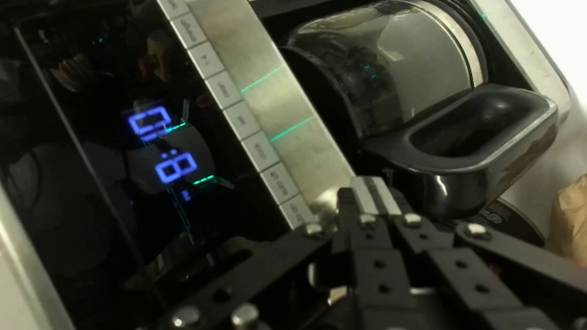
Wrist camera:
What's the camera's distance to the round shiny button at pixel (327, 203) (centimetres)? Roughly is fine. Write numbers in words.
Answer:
Sixteen centimetres
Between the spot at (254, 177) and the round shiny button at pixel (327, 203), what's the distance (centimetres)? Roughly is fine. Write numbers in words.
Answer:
Three centimetres
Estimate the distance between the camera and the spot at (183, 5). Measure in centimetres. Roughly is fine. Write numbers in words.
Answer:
Seventeen centimetres
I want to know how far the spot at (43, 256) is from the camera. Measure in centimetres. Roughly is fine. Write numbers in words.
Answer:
Thirteen centimetres
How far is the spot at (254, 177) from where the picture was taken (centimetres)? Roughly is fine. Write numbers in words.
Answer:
Sixteen centimetres
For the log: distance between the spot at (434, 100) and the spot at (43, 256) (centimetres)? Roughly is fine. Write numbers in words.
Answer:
Twenty-three centimetres
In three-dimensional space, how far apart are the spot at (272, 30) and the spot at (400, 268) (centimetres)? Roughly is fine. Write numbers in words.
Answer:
Twenty-one centimetres
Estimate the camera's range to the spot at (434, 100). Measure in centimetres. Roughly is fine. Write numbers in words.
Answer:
Twenty-five centimetres
